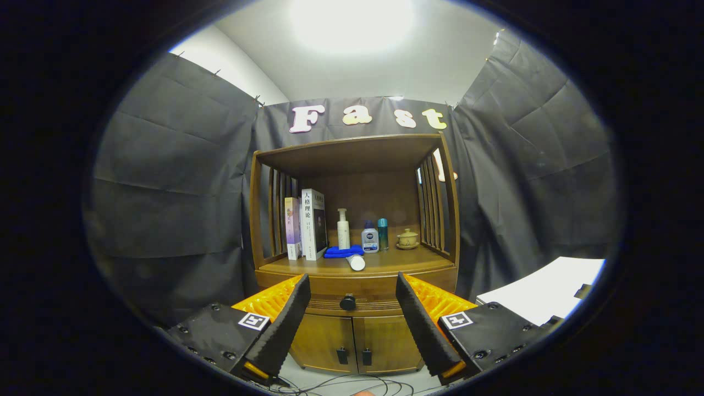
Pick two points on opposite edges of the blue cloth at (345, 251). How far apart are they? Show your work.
Physical size ≈ 13.3 cm
Edges: (325, 253), (363, 250)
Size in pixels = √((363 - 325)² + (253 - 250)²) = 38 px
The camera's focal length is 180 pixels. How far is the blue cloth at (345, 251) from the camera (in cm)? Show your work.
Distance from the camera = focal length × physical size / size in pixels = 180 × 13.3 / 38 = 63.0 cm
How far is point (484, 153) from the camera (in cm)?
113.0
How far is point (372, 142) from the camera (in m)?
0.47
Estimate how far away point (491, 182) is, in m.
1.02
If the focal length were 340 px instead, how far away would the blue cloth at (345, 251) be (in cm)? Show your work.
Distance from the camera = focal length × physical size / size in pixels = 340 × 13.3 / 38 = 119.0 cm
